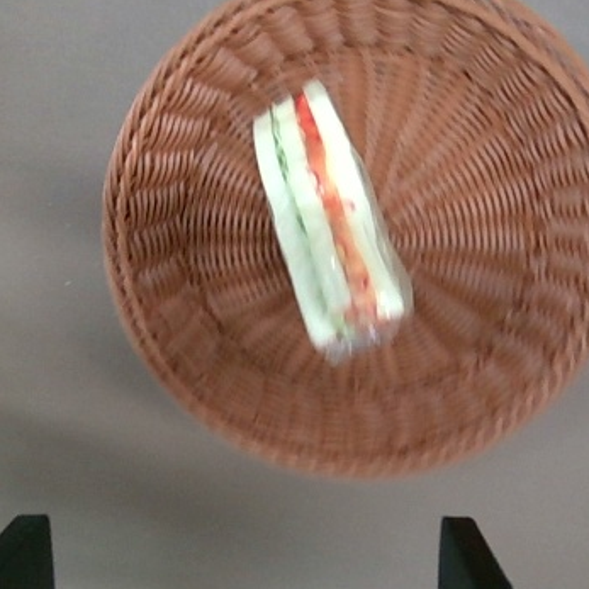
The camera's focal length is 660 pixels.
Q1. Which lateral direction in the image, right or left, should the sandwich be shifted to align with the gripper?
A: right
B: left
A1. B

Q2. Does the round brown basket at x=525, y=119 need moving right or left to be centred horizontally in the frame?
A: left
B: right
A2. A

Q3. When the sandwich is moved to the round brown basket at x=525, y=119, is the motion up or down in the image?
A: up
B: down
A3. A

